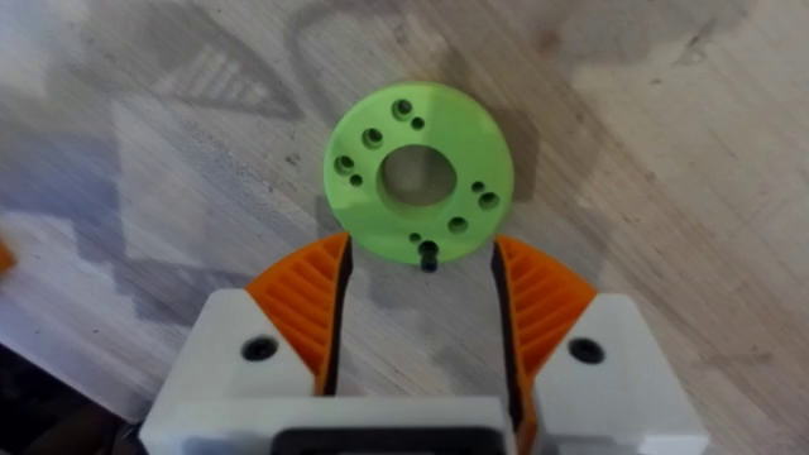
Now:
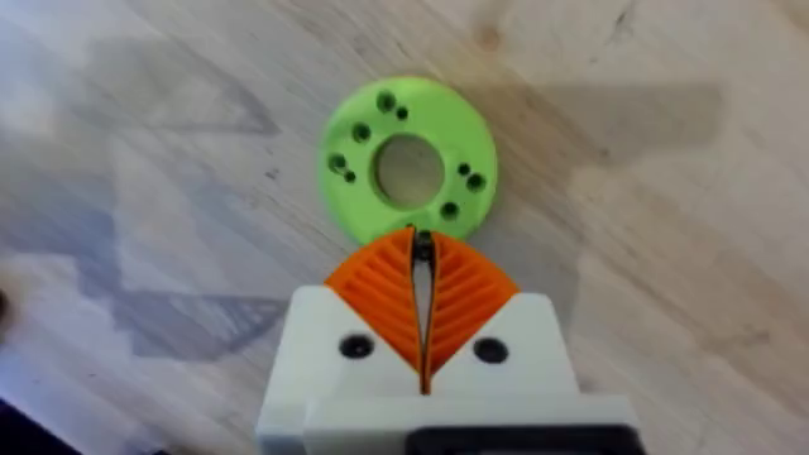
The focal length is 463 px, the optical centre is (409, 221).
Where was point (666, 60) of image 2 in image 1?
[738, 89]
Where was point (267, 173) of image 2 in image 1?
[287, 158]
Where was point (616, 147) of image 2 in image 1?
[662, 173]
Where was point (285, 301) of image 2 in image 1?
hidden
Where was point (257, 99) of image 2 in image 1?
[280, 78]
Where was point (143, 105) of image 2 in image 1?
[149, 70]
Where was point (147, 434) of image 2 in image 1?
[153, 386]
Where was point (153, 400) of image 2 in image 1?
[159, 359]
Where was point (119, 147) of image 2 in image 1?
[122, 112]
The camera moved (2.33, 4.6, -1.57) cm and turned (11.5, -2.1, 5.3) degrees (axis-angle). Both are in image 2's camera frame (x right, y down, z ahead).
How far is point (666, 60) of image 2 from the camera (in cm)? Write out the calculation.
Same point in image 1: (738, 89)
Lens distortion: small
With the camera's turn undone = (738, 89) rotated by (-11.5, 2.1, -5.3) degrees = (740, 153)
Parallax in y = 153 - 60 = 93 px
Pixels from centre = 153 - 221 = -68 px
Depth = (focal length * move down - pixels from centre * move ahead) / parallax = (463 * 4.6 - (-68) * (-1.57)) / 93 = (2129.8 - 106.76) / 93 = 2023.04 / 93 = 21.8 cm
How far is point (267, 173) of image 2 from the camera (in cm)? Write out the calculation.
Same point in image 1: (287, 158)
Lens distortion: small
With the camera's turn undone = (287, 158) rotated by (-11.5, 2.1, -5.3) degrees = (305, 262)
Parallax in y = 262 - 173 = 89 px
Pixels from centre = 262 - 221 = 41 px
Depth = (focal length * move down - pixels from centre * move ahead) / parallax = (463 * 4.6 - 41 * (-1.57)) / 89 = (2129.8 - (-64.37)) / 89 = 2194.17 / 89 = 24.7 cm
